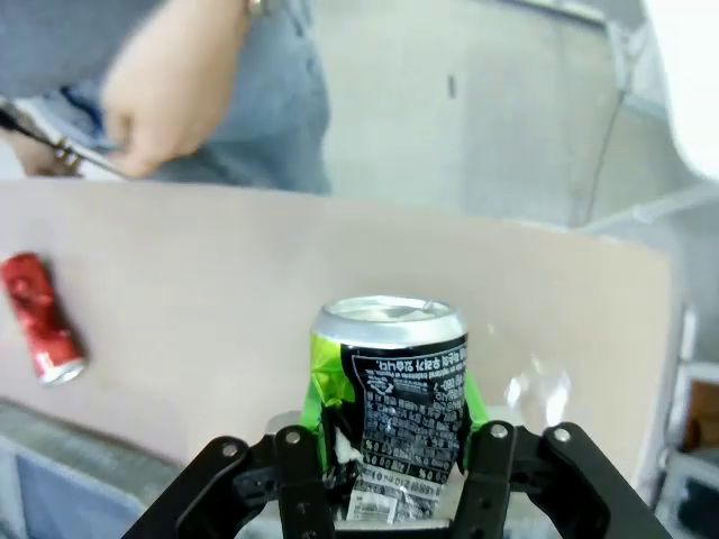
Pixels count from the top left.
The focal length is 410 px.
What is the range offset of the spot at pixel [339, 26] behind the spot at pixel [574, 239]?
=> 1006 mm
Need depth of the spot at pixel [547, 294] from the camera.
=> 336 mm
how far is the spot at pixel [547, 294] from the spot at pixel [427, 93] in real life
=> 1192 mm
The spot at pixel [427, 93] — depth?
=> 1324 mm
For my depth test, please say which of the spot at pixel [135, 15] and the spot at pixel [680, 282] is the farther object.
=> The spot at pixel [680, 282]
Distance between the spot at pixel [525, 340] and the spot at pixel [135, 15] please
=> 383 mm
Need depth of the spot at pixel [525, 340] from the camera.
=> 334 mm
